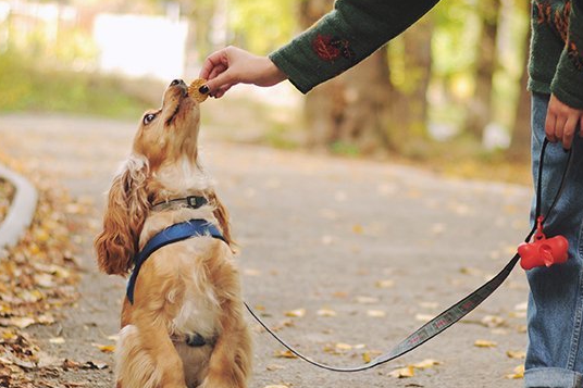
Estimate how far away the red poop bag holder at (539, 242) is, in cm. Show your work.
Edges: (541, 217), (541, 267)
Actual span ~ 15.9 cm
Span in the image = 267 - 217 = 50 px
Focal length ~ 1120 px
Depth = focal length * actual span / span in the image = 1120 * 15.9 / 50 = 356.2 cm
